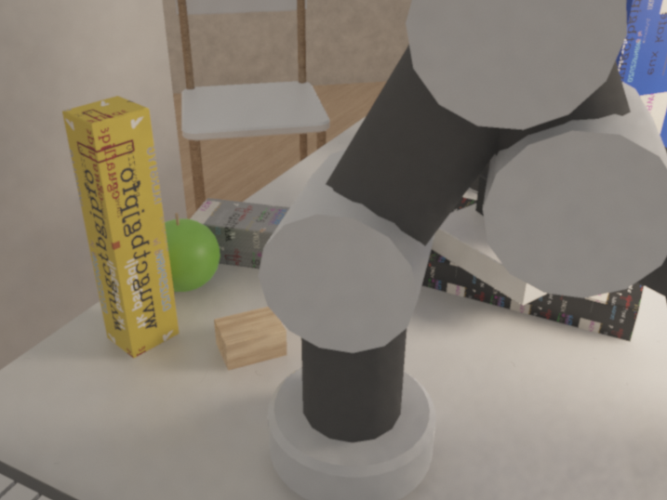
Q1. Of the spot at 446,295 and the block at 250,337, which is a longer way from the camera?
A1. spot at 446,295

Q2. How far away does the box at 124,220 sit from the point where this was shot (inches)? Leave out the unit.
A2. 18.1

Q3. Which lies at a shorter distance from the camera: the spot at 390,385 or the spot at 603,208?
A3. spot at 603,208

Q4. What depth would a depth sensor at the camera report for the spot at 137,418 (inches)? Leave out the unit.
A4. 18.1

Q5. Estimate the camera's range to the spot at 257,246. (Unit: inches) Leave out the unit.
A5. 23.8

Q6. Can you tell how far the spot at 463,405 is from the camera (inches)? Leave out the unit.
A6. 18.6

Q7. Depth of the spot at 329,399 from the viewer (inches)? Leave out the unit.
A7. 15.1

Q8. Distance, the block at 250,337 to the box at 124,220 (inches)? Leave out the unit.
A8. 4.7

